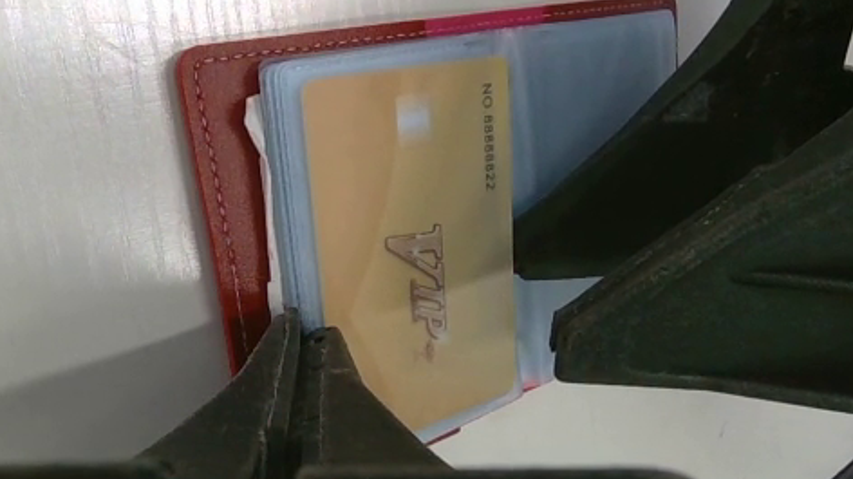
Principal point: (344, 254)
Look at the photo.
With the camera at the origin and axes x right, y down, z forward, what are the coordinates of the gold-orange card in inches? (0.6, -0.9, 6.0)
